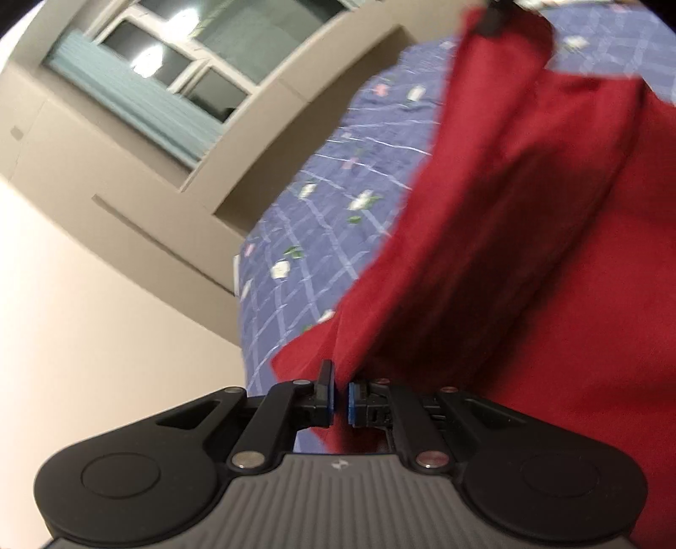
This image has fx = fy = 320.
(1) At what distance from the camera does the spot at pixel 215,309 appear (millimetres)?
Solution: About 1570mm.
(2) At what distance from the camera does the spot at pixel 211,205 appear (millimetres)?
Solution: About 1335mm.
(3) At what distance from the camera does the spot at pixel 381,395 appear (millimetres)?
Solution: About 101mm.
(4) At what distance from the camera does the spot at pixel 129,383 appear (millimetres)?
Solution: About 964mm.
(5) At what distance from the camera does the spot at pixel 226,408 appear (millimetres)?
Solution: About 80mm.
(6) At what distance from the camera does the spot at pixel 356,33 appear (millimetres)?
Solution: About 1078mm.
